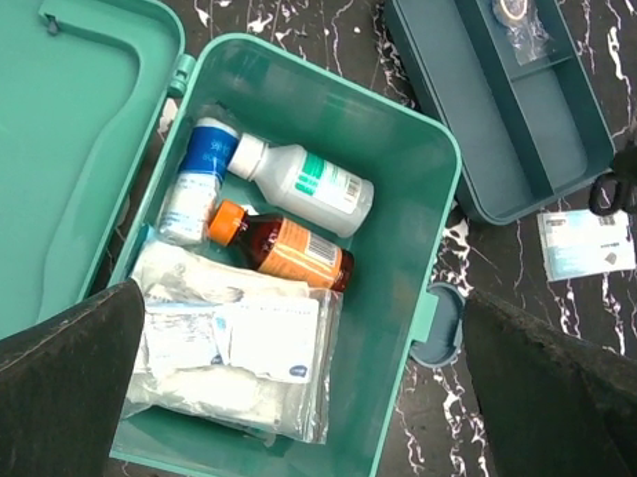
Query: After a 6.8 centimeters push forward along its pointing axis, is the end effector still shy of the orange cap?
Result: Yes.
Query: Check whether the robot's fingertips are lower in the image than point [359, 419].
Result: No.
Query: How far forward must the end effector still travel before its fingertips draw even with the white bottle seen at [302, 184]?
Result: 17.5 centimeters from the fingertips.
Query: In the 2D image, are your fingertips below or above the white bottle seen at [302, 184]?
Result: In the 2D image, the fingertips are below the white bottle seen at [302, 184].
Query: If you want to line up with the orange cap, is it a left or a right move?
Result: I'm going with left.
